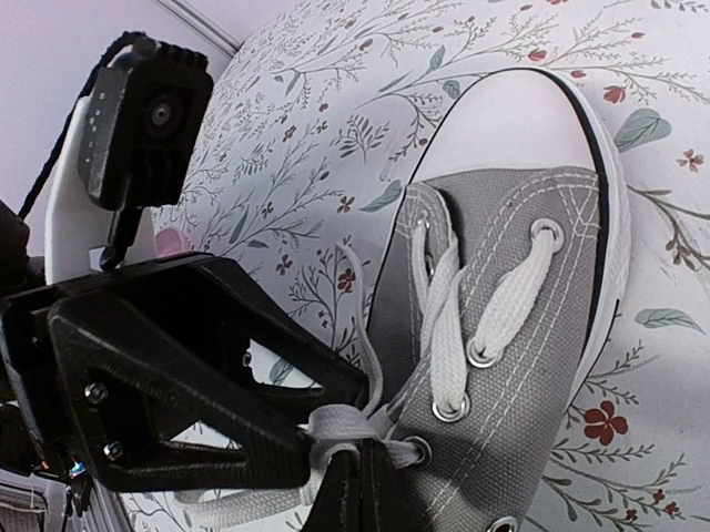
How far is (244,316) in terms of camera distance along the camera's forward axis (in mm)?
124

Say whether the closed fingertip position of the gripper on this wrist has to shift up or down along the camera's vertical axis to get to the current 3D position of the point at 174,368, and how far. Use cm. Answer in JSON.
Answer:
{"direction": "up", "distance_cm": 2.7}

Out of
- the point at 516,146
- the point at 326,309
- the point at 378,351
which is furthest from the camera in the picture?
the point at 326,309

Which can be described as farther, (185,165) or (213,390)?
(185,165)

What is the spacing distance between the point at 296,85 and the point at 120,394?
1.108 ft

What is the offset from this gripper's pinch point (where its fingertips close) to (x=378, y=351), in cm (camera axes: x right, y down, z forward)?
(0.6, -2.3, 3.3)

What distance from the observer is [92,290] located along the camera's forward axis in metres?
0.09

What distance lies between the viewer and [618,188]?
0.303 feet

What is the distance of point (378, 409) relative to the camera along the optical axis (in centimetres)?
10.4

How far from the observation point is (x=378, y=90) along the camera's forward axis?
9.80 inches

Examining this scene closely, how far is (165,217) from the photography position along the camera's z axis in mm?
457

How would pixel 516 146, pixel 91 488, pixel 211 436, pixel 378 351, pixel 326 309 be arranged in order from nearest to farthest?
pixel 516 146
pixel 378 351
pixel 326 309
pixel 211 436
pixel 91 488

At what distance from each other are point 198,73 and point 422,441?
12.5cm

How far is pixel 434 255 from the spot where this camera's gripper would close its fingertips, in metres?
0.06

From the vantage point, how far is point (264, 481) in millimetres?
81

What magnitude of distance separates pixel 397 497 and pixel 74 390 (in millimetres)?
89

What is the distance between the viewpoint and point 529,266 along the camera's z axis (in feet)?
0.27

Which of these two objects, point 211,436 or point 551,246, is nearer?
point 551,246

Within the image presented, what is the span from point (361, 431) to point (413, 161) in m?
0.15

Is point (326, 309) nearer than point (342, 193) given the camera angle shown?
Yes

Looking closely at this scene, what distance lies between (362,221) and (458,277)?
114 millimetres

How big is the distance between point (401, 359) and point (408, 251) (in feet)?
0.12

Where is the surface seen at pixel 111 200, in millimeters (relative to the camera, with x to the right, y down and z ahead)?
(-76, -20, 99)

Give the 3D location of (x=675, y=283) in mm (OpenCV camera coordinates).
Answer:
(105, 6, 94)

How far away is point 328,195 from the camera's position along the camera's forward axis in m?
0.23

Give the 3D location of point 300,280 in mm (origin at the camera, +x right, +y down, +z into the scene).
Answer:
(-33, 10, 217)

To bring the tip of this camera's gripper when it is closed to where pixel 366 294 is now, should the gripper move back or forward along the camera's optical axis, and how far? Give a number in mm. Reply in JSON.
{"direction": "forward", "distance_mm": 87}
